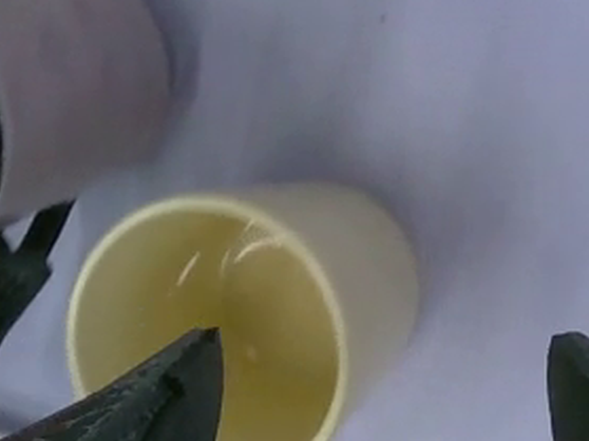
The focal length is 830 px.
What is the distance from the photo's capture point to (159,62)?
0.308m

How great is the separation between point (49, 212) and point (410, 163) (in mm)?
126

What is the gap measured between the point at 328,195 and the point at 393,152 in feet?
0.123

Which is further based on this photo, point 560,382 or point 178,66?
point 178,66

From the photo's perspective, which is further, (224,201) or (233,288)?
(233,288)

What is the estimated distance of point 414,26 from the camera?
0.286 m

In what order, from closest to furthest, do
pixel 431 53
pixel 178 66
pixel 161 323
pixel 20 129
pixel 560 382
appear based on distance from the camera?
pixel 560 382 → pixel 20 129 → pixel 161 323 → pixel 431 53 → pixel 178 66

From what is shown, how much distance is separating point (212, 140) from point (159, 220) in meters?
0.095

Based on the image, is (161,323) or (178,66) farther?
(178,66)

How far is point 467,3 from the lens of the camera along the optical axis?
0.279 metres

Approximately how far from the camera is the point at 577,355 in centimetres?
12.8

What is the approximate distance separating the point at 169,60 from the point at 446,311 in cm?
13.8

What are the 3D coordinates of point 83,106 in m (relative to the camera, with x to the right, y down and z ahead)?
(-0.063, -0.035, 0.264)

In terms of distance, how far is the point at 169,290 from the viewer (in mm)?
264

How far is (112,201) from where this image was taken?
33.2 centimetres

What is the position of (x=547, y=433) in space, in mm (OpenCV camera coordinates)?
(90, 76, 284)

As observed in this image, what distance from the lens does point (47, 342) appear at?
348mm

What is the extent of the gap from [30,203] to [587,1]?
18.7 cm

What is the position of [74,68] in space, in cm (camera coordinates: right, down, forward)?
(-6.5, -4.6, 26.0)

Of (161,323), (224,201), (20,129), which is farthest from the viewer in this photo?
(161,323)

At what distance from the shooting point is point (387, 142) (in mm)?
294

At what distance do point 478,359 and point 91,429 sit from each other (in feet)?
0.688

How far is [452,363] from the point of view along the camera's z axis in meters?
0.293
